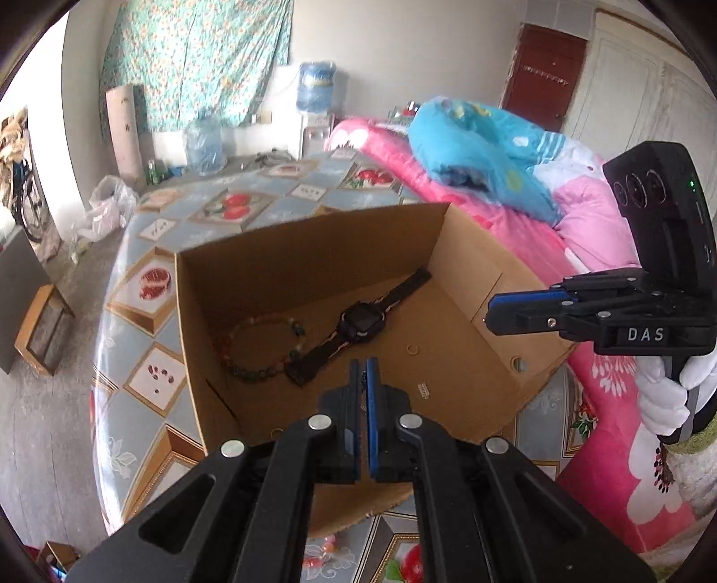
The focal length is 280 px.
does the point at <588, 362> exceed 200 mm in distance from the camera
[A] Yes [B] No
A
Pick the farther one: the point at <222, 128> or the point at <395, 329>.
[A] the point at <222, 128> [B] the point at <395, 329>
A
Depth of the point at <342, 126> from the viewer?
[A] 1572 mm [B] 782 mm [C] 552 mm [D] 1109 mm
B
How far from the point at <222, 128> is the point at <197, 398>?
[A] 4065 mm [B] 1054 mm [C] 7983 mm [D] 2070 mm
D
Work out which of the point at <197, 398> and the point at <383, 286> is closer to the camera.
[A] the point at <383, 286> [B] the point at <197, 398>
B
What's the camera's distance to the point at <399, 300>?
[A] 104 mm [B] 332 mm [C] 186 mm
B
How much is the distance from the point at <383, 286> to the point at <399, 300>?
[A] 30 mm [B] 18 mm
A
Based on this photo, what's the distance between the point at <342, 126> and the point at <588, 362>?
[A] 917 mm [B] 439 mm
A
